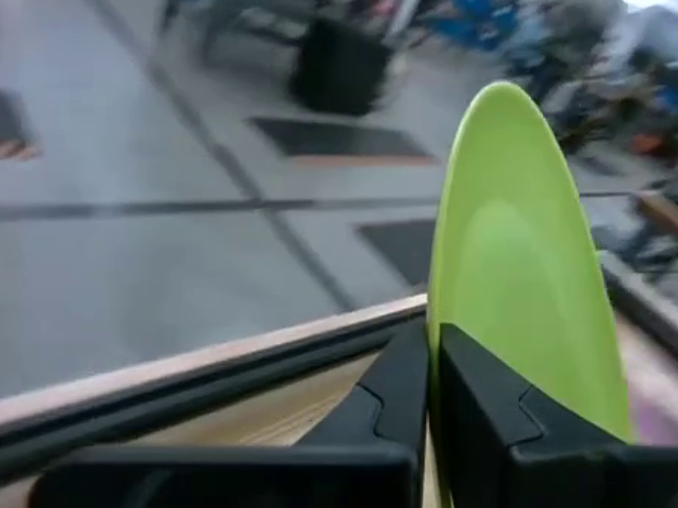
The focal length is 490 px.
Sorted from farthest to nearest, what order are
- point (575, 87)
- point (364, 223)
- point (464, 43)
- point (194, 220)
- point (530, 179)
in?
point (464, 43) → point (575, 87) → point (364, 223) → point (194, 220) → point (530, 179)

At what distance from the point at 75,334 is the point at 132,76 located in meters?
1.776

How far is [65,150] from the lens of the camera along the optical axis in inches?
76.17

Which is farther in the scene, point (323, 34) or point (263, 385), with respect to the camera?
point (323, 34)

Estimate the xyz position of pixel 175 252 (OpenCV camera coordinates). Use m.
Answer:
(-0.549, -0.004, 1.727)

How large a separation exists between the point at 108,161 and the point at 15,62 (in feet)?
2.580

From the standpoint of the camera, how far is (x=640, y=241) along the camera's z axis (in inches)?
61.74

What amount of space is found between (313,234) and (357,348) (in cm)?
178.9

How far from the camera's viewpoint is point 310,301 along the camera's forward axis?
178.0cm

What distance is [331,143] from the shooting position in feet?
9.970

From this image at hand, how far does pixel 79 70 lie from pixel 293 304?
1675 mm

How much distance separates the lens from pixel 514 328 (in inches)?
6.15

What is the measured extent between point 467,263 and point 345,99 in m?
3.463

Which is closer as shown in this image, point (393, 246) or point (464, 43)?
point (393, 246)

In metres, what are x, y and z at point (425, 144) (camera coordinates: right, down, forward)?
(0.675, -0.844, 3.765)

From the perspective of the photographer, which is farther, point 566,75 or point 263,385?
point 566,75

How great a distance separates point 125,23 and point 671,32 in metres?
4.697

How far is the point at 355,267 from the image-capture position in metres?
2.061

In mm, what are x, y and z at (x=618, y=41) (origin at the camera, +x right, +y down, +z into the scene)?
(2834, -2162, 4724)

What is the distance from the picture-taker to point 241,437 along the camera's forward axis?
0.921 feet

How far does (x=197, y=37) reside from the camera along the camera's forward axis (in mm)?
3492

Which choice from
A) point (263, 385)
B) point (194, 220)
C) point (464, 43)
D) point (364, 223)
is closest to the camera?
point (263, 385)

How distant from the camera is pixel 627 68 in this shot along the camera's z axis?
185.07 inches
